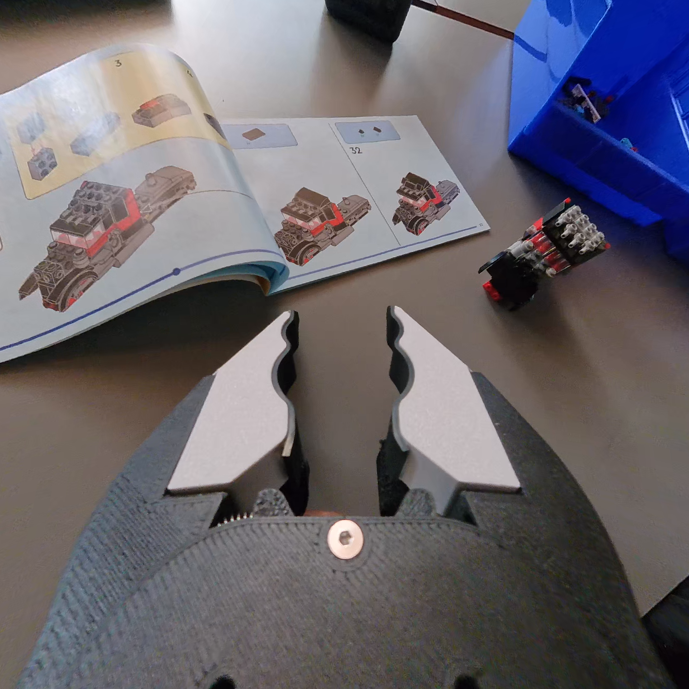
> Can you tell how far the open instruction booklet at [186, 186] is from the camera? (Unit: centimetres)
12.6 centimetres
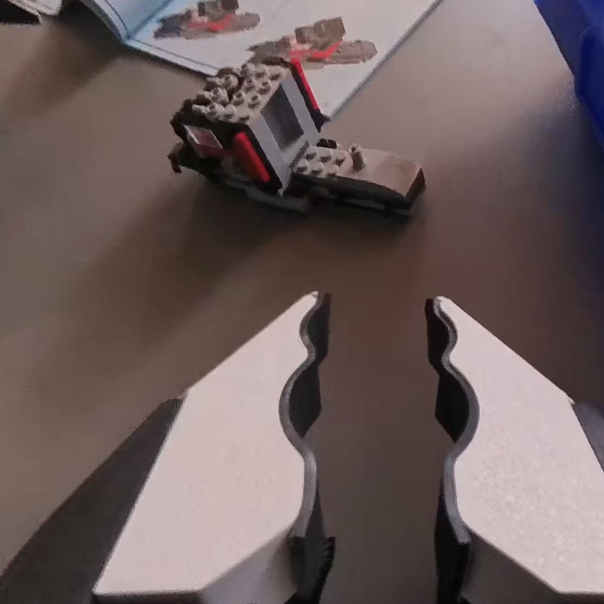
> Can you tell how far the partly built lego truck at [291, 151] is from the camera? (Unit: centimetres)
23.1 centimetres
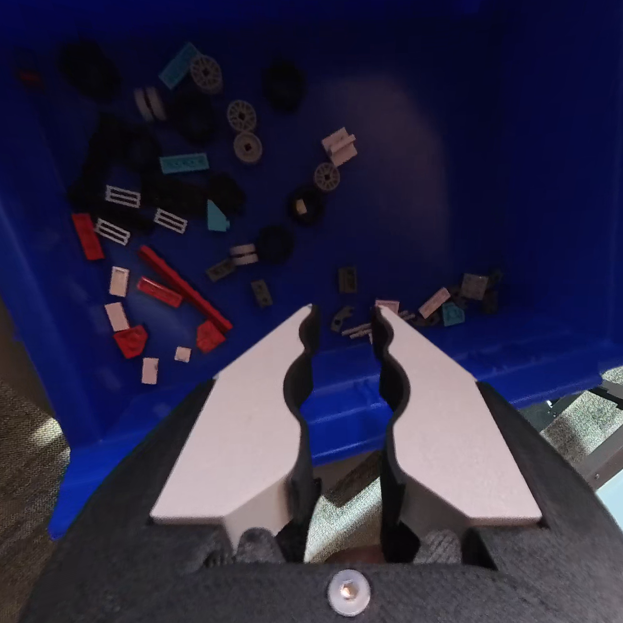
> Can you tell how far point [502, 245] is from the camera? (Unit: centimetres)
24.4 centimetres
